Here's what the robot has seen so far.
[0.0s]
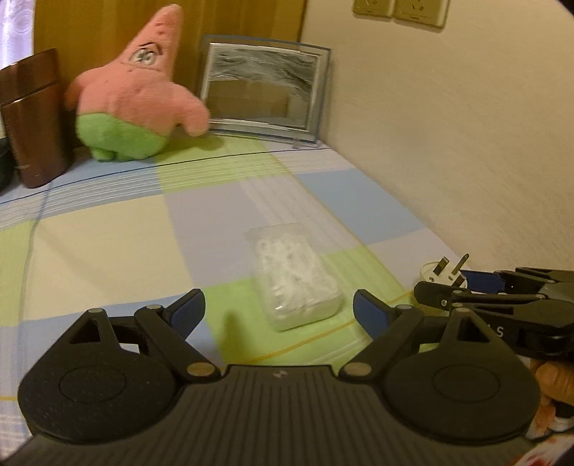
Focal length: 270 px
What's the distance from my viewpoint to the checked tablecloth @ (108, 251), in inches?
Around 8.5 inches.
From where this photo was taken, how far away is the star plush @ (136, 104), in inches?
Around 10.9 inches.
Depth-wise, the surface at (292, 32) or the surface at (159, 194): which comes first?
The surface at (159, 194).
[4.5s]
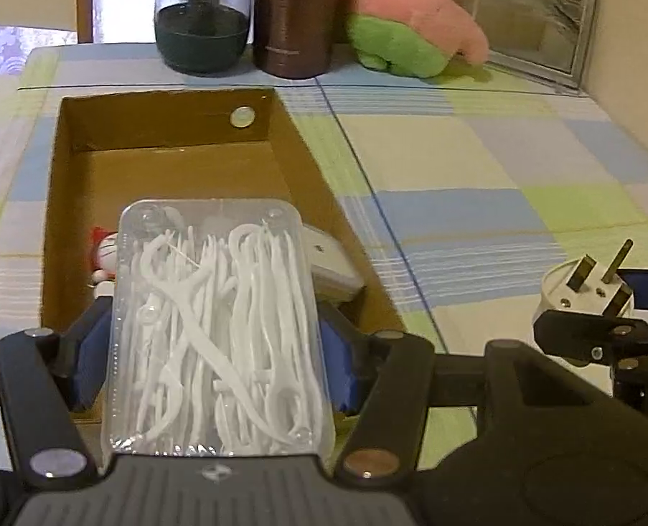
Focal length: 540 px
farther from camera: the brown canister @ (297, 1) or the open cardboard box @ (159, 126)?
The brown canister.
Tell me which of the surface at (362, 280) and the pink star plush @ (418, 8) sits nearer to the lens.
The surface at (362, 280).
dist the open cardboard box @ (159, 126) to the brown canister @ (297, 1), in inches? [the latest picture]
Around 9.8 inches.
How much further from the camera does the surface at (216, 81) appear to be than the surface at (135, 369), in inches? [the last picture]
Around 20.0 inches.
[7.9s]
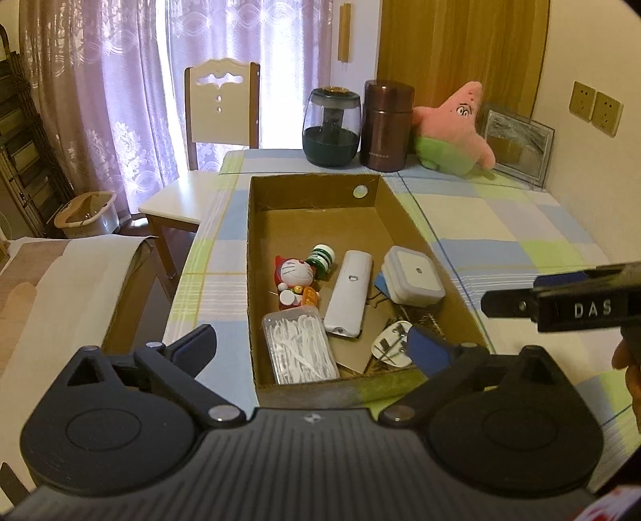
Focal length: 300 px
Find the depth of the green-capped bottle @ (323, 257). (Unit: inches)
Around 14.4 inches.
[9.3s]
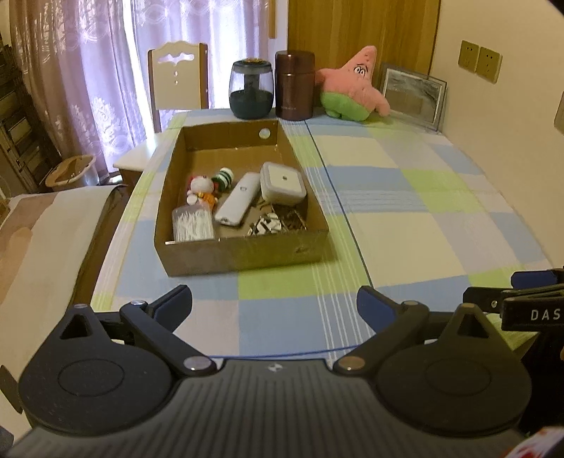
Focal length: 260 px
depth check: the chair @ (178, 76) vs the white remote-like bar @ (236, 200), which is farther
The chair.
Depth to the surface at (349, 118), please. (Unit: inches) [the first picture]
Around 15.9 inches.
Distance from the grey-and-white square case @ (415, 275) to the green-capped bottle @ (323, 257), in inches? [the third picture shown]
Around 4.6 inches.
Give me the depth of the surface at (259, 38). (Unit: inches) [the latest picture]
Around 50.2 inches.
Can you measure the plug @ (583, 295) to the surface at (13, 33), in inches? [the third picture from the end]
Around 59.2 inches.
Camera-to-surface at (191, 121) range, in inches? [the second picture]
Around 19.8 inches.
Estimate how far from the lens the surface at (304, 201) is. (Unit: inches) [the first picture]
Around 12.4 inches.
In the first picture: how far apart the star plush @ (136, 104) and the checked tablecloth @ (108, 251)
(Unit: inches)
Around 7.4 inches.
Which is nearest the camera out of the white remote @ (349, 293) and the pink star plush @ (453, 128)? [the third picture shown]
The white remote.
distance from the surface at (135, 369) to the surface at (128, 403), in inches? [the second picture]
Around 0.3 inches.
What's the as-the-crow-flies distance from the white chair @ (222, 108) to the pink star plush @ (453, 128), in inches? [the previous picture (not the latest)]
Around 37.6 inches.
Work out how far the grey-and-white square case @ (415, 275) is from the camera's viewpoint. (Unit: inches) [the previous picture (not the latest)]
Around 11.7 inches.
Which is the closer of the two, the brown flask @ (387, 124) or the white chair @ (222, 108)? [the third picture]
The brown flask.
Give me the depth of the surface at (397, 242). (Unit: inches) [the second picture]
Around 18.8 inches.
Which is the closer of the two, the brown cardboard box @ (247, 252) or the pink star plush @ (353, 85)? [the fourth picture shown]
The brown cardboard box.
